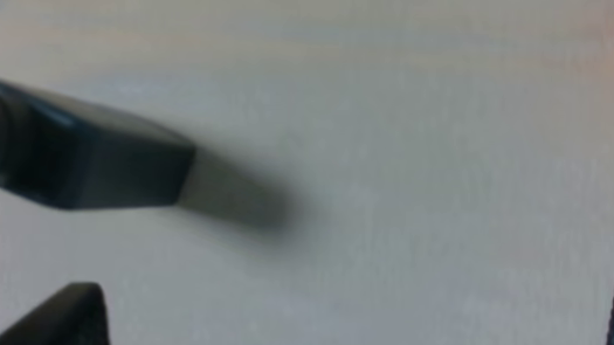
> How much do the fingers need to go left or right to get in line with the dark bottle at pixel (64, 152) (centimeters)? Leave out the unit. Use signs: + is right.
-9.8
